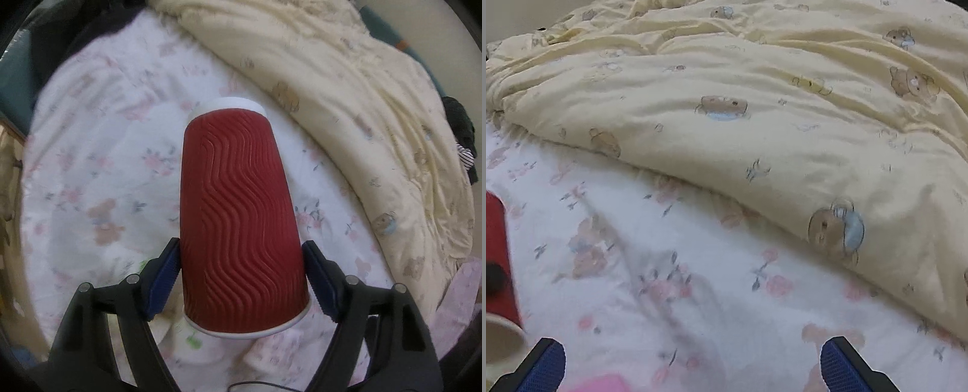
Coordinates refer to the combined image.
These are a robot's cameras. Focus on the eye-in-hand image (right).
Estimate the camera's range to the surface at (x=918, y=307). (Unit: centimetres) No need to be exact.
Estimated at 21 cm.
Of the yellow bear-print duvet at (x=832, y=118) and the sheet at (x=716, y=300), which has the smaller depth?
The sheet is closest.
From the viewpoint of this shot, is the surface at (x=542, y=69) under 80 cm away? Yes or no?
Yes
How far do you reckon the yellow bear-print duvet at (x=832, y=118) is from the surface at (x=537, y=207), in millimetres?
Looks like 388 mm.
